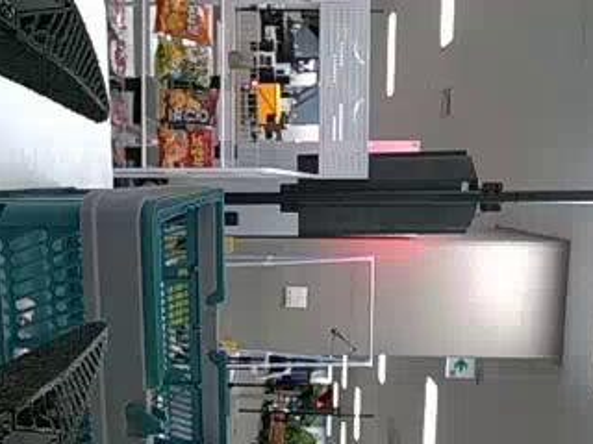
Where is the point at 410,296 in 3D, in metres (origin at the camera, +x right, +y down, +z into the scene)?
(0.659, 0.438, 2.391)

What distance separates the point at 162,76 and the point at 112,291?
135.6 cm

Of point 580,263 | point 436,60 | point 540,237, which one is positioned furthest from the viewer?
point 436,60

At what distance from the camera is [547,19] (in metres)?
2.694

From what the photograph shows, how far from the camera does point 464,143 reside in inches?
149.31

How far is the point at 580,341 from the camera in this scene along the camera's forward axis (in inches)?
88.21

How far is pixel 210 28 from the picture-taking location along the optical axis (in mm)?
1564

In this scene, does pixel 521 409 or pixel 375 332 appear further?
pixel 521 409

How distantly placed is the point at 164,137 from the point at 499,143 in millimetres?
2687

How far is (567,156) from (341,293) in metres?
1.544

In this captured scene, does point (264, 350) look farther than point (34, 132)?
Yes

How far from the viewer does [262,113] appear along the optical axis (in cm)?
787.6

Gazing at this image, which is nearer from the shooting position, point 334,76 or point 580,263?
point 334,76

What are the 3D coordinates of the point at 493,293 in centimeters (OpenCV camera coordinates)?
(112.8, 41.0, 238.1)

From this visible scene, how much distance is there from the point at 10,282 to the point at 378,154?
60.30 inches

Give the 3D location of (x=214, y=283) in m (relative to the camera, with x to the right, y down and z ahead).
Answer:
(-0.126, 0.094, 0.604)

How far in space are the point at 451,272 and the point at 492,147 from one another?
4.768 feet

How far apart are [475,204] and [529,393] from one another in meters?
1.788

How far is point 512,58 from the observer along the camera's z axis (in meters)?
3.076

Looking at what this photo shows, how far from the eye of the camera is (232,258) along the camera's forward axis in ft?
7.638

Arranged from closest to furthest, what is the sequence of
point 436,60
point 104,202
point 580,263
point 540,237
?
point 104,202 < point 580,263 < point 540,237 < point 436,60

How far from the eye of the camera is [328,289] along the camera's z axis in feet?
7.833

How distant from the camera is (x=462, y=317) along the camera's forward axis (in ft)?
7.863
